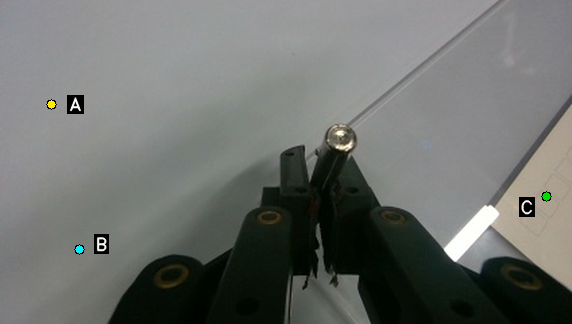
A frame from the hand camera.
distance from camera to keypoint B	0.11 meters
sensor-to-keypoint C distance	0.12 meters
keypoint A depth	0.13 meters
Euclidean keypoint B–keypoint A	0.07 meters
